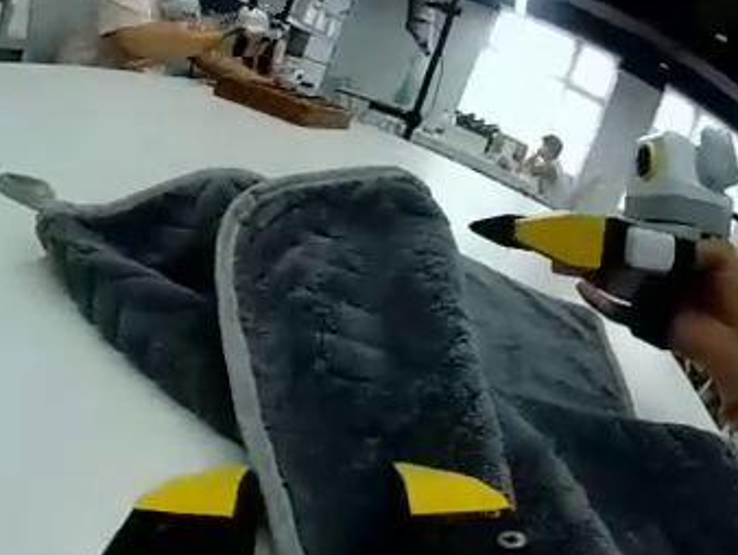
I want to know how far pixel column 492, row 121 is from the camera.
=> 206.2 inches
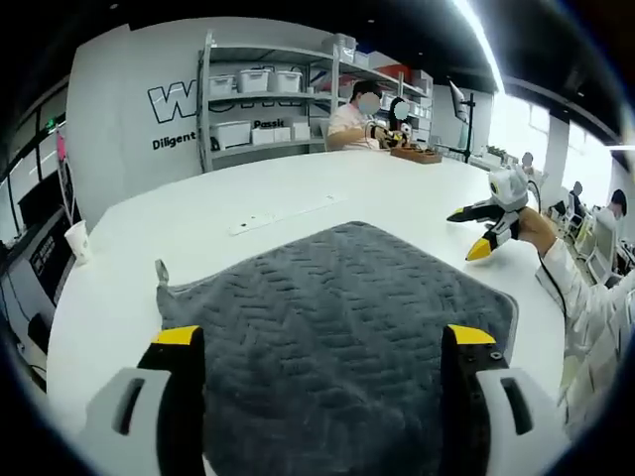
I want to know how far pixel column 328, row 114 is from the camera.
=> 111.2 inches
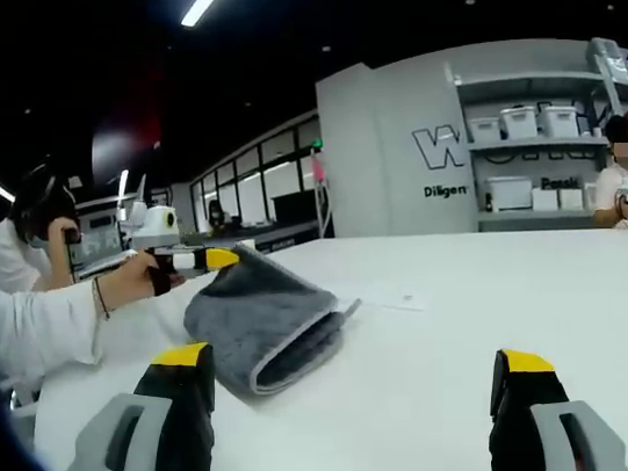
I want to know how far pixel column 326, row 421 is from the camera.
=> 6.1 inches
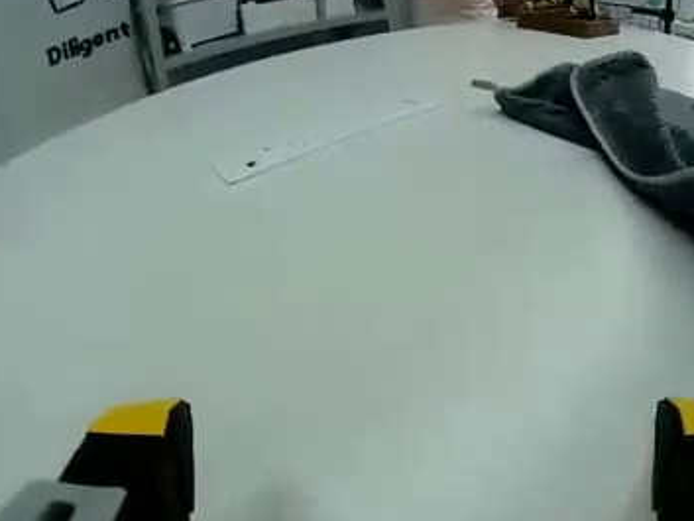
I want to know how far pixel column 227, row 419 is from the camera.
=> 7.1 inches
